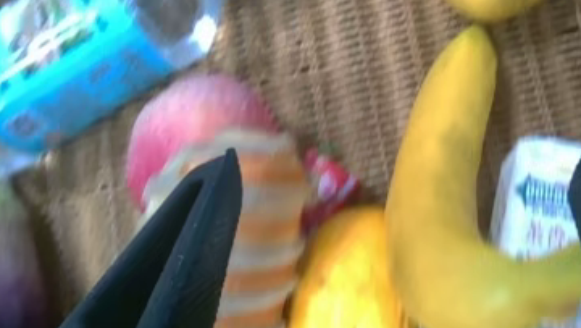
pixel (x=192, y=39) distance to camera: 10.8 inches
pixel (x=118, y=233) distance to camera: 11.3 inches
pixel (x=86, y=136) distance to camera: 12.1 inches
